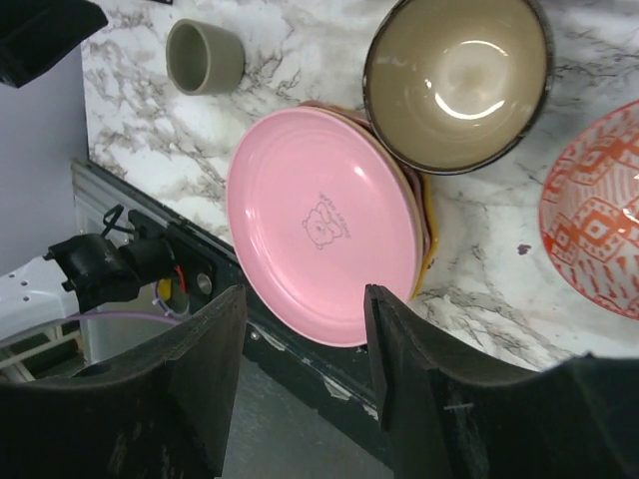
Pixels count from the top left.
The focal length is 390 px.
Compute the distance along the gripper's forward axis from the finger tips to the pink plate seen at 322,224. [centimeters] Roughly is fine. 15 cm from the fingertips.
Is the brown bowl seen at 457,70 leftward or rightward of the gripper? I'm going with right.
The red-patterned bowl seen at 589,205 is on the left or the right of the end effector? Hmm, right.
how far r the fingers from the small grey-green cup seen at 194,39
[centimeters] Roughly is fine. That's about 34 cm.
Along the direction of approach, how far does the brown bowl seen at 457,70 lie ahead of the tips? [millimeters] Roughly 183 mm ahead of the tips.
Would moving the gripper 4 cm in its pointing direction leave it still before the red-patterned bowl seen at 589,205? yes
